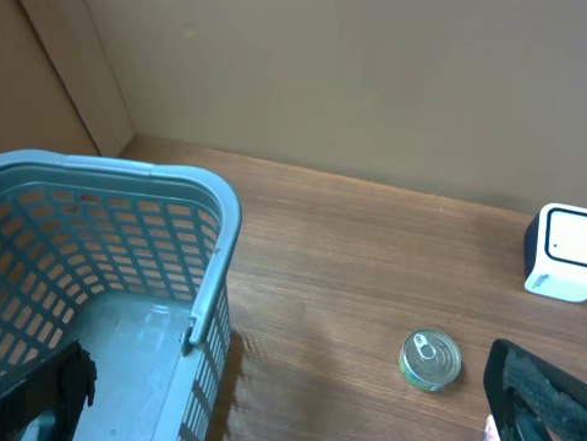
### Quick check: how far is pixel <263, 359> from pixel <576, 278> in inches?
18.1 in.

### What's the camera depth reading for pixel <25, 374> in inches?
2.9 in.

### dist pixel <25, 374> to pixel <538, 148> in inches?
28.3 in.

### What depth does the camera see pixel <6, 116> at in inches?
22.6 in.

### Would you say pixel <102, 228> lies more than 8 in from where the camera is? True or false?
True.

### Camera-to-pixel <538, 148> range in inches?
24.6 in.

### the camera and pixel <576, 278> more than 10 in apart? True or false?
True.

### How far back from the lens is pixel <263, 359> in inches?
22.1 in.

